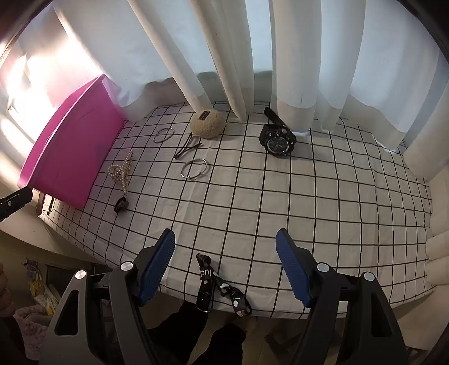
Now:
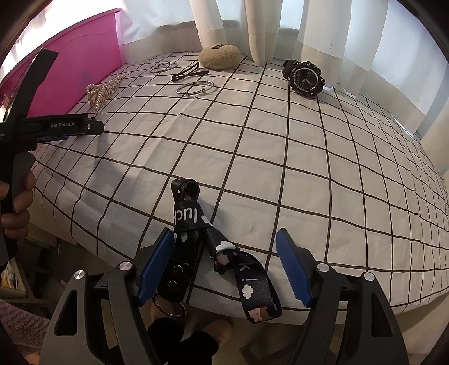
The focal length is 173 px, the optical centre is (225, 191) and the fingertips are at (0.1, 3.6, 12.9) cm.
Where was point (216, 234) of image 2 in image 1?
[220, 279]
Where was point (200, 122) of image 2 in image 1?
[203, 207]
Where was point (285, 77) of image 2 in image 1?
[261, 144]
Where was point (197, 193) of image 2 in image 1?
[210, 261]
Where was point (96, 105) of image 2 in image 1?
[122, 184]
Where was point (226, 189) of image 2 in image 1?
[223, 254]
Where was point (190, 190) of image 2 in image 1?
[206, 260]
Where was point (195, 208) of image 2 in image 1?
[209, 269]
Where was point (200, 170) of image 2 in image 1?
[209, 244]
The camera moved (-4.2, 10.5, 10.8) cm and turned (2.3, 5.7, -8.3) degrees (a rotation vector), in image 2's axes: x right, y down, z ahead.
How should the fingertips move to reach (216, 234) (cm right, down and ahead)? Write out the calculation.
In image 1: (220, 279)
Lens distortion: too large to triangulate
Depth: about 10.6 cm
Right of the camera = (x - centre x) * depth / focal length = (216 - 225) * 10.6 / 173 = -0.6 cm
Down from the camera = (y - centre y) * depth / focal length = (234 - 191) * 10.6 / 173 = 2.6 cm
Offset = (right, down, depth) - fingertips = (-0.6, 2.6, 10.6) - (0.1, 3.6, 12.9) = (-0.7, -1.0, -2.3) cm
Between the fingers? maybe
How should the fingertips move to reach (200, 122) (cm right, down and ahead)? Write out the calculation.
In image 1: (203, 207)
Lens distortion: small
Corrected for the turn = (203, 207) rotated by (-2.3, -5.7, 8.3) degrees = (182, 210)
Shift in y = 210 - 122 = 88 px
Pixels from centre = 210 - 191 = 19 px
Depth = (focal length * move down - pixels from centre * move ahead) / shift = (173 * 10.5 - 19 * 10.8) / 88 = (1816.5 - 205.2) / 88 = 1611.3 / 88 = 18.3 cm
Right of the camera: about -2.8 cm
Down from the camera: about -7.8 cm
Offset = (right, down, depth) - fingertips = (-2.8, -7.8, 18.3) - (0.1, 3.6, 12.9) = (-2.9, -11.4, 5.4) cm
Between the fingers? no
